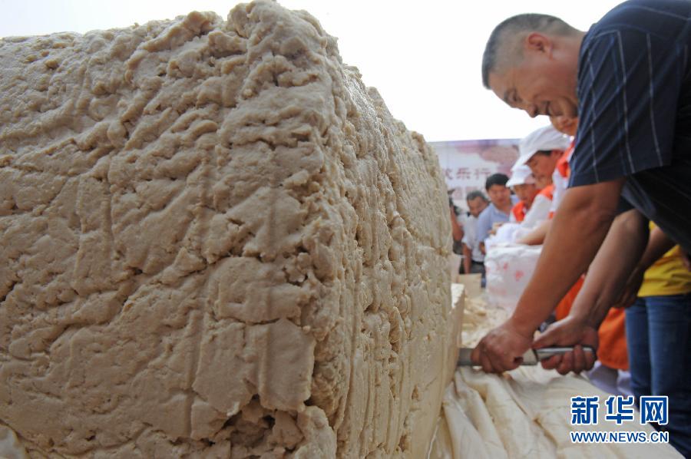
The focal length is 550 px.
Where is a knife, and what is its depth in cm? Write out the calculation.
Location: (527, 357)
Opposite edges: (457, 360), (594, 349)
Size in the image = sqrt((594 - 457)**2 + (360 - 349)**2) = 137 px
Real size ~ 28.0 cm
Depth = focal length * real size / size in the image = 550 * 28.0 / 137 = 112.4 cm
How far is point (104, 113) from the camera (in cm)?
60.0
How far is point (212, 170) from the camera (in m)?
0.561
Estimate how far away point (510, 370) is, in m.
1.094
